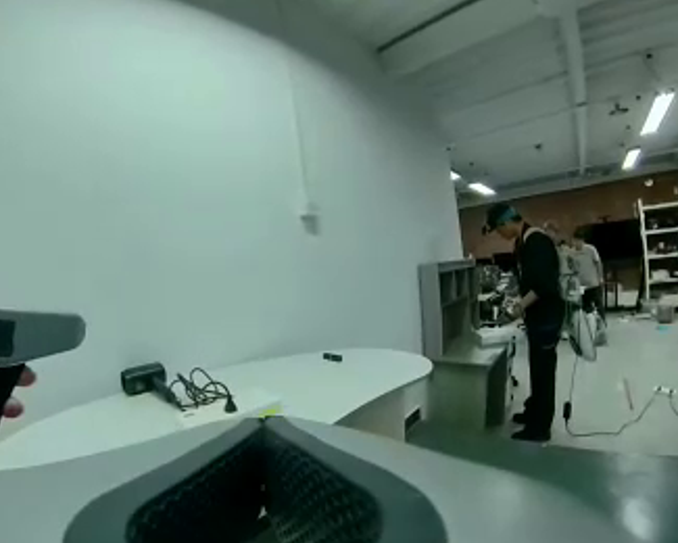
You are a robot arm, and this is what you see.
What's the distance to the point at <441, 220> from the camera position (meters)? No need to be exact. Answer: 2.48 meters.
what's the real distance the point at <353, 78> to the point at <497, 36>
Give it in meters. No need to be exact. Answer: 1.25 meters.
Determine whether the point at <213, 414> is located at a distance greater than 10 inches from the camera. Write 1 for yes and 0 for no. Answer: 1
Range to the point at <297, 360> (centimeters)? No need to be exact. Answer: 106 centimeters.
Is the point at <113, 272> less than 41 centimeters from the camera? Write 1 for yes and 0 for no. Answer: 0
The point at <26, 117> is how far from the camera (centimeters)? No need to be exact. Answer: 54 centimeters.
